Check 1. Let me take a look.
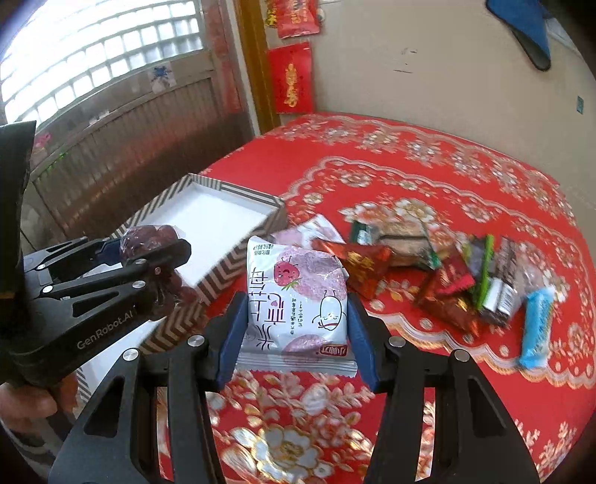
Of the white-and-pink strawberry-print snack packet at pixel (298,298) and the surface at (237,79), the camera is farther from the surface at (237,79).
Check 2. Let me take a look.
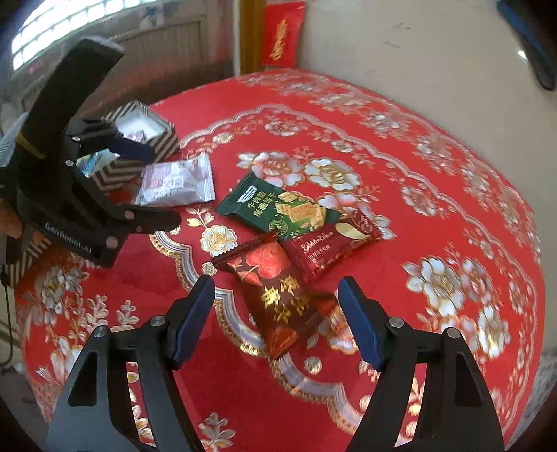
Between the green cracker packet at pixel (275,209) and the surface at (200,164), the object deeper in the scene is the surface at (200,164).
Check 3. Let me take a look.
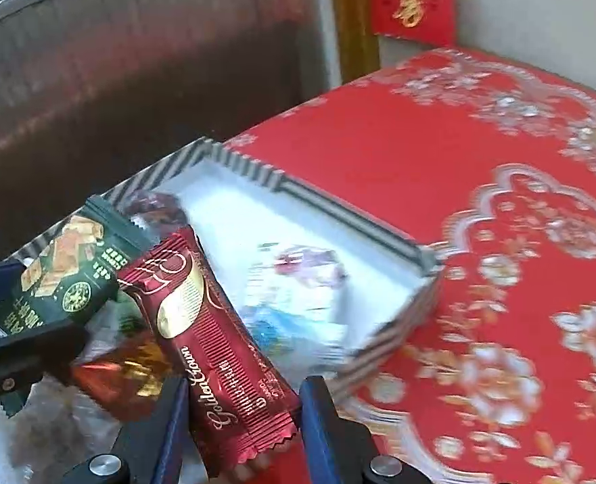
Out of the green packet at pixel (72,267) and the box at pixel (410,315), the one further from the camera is the box.
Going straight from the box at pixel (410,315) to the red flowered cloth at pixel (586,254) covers 16.4 cm.
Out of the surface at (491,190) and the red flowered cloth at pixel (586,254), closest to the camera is the red flowered cloth at pixel (586,254).
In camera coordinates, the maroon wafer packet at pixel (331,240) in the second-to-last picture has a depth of 15.3 cm.
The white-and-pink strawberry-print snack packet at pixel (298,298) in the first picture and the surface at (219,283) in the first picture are 13.3 cm apart.
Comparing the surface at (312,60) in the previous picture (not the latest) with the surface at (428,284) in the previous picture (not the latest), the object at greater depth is the surface at (312,60) in the previous picture (not the latest).
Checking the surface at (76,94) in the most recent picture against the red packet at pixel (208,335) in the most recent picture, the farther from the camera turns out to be the surface at (76,94) in the most recent picture.
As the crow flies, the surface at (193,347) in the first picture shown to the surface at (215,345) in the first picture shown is 0.8 cm.
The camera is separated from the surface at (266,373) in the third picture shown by 11.7 cm.
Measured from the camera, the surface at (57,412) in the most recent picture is 16.2 cm away.
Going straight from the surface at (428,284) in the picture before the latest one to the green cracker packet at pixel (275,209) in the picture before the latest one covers 14.8 cm.
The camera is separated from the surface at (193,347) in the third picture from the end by 7.2 cm.
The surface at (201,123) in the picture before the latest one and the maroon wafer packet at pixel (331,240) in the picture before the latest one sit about 26.1 cm from each other.
